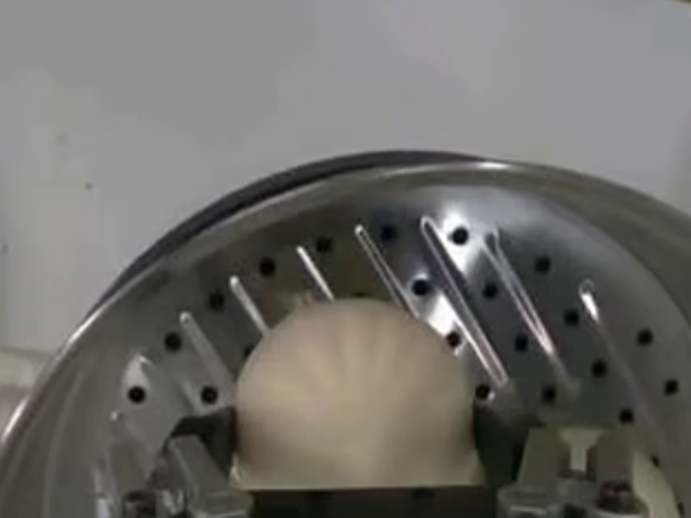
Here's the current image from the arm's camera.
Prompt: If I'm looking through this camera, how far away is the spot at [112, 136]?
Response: Approximately 40.5 cm.

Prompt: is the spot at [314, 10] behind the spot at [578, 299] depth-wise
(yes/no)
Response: Yes.

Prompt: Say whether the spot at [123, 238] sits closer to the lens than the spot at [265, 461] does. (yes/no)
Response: No.

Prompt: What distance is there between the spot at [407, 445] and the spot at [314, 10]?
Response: Approximately 27.2 cm.

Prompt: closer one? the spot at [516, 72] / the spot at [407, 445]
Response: The spot at [407, 445].

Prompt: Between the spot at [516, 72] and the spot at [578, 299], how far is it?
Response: Approximately 17.8 cm.

